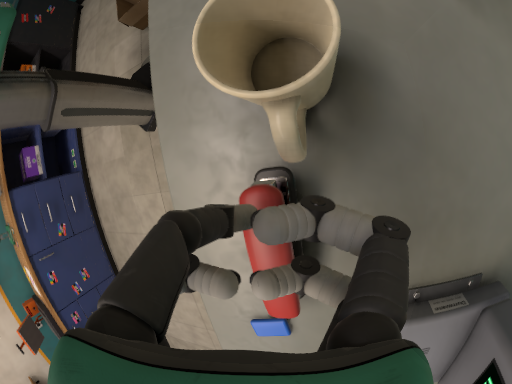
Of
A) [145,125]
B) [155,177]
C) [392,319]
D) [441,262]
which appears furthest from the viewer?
[155,177]

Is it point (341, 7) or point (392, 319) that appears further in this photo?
point (341, 7)

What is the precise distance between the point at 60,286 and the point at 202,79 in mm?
1965

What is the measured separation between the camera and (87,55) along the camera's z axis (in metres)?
1.312

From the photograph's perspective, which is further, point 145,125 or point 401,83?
point 145,125

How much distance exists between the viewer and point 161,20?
0.638 ft

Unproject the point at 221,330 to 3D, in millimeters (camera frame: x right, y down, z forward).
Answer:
(-53, 212, 286)

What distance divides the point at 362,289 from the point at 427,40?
226 mm

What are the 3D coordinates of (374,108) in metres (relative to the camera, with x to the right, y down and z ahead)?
(0.103, -0.072, 0.161)

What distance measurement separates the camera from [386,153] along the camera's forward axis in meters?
0.167

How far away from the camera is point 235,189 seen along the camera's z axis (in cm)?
21.9

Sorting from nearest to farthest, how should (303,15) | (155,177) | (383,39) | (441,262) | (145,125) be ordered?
(303,15) < (383,39) < (441,262) < (145,125) < (155,177)

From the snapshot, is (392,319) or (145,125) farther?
(145,125)

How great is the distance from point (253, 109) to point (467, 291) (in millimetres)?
322

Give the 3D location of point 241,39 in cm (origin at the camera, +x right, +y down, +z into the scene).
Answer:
(-1.1, -11.6, 13.8)

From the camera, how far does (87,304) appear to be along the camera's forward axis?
1.324 metres

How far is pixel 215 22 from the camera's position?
0.104 metres

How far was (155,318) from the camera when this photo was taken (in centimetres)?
4.2

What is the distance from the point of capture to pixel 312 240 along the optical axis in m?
0.093

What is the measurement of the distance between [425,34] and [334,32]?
15.0 cm

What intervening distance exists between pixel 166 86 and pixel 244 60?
0.107 m

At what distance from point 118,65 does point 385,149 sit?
5.941 feet

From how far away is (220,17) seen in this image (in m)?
0.104
